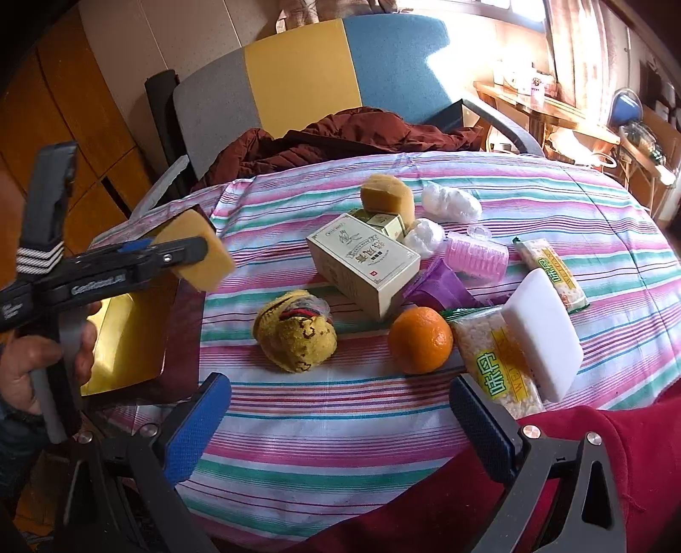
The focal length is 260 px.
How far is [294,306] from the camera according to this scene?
197 millimetres

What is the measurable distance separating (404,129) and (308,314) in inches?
20.54

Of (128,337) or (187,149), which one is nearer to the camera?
(128,337)

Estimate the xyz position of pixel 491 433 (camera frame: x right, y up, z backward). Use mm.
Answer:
(52, -46, -70)

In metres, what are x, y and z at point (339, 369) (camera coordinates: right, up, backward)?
(0.001, -0.060, -0.215)

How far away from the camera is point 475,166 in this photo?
0.355 m

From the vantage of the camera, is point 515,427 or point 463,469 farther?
point 463,469

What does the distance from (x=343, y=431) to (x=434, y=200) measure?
26.0 cm

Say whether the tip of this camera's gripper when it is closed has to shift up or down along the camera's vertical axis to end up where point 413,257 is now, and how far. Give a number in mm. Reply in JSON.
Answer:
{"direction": "up", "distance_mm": 70}

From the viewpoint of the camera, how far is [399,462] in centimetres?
16.0

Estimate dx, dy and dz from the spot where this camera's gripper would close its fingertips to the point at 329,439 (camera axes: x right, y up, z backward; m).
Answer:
(-0.008, -0.072, -0.051)

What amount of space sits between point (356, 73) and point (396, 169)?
2.058 feet

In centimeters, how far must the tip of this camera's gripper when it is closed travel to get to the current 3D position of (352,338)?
10.1

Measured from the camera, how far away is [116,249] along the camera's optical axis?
0.548 ft

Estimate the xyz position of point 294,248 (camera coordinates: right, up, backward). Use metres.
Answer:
(-0.055, 0.060, -0.312)

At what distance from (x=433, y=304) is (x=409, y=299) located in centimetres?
2.1

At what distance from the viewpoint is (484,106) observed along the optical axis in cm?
58.0

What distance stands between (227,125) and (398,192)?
93.4cm

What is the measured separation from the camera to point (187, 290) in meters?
0.252

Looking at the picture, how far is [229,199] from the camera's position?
437 millimetres

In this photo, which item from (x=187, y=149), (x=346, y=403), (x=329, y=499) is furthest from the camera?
(x=187, y=149)

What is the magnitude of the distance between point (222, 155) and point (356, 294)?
0.582m

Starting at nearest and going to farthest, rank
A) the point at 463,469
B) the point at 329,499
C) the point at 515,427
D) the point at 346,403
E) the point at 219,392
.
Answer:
the point at 515,427, the point at 219,392, the point at 463,469, the point at 329,499, the point at 346,403

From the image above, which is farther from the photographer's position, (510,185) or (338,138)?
(338,138)

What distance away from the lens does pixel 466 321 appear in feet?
0.602

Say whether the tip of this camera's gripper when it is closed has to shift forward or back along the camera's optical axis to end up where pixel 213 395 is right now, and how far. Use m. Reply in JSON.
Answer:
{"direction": "back", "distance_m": 0.038}

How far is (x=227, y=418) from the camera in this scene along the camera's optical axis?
0.201 meters
